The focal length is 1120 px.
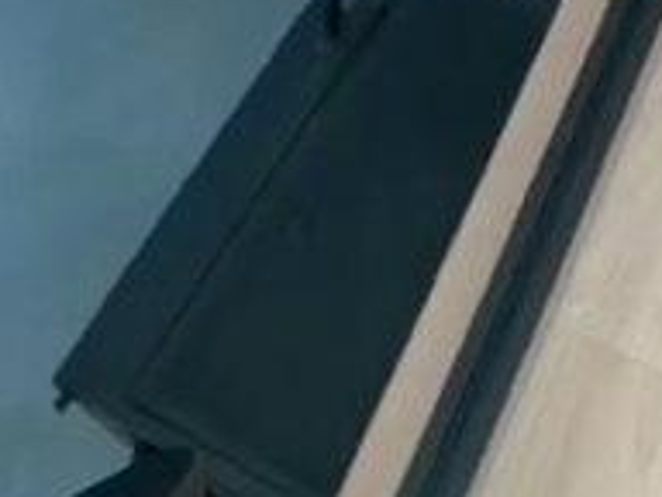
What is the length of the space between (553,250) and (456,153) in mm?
419

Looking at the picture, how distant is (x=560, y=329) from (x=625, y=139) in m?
0.078

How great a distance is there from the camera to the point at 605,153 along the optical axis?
400 mm

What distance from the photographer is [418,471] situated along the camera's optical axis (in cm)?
35.1

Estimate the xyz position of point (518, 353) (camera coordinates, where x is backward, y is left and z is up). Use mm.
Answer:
(-375, -64, -36)

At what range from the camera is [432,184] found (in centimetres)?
79.0

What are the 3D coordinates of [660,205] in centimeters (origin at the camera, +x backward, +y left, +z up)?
(-39.6, -11.8, 1.5)

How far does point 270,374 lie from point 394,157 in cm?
18.1

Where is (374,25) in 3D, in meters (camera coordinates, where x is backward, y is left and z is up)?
(-0.845, -0.033, 0.165)

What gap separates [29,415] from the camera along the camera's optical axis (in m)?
1.260

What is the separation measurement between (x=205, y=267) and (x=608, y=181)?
0.423 m

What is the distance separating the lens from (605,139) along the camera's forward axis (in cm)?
40.1

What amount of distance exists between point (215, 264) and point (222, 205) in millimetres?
44

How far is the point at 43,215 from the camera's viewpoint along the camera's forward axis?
135.2 cm

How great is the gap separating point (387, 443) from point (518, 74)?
1.671ft

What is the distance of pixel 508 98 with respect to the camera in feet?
2.667

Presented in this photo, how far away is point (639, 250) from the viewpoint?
39.0 centimetres

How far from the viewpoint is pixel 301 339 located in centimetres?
75.3
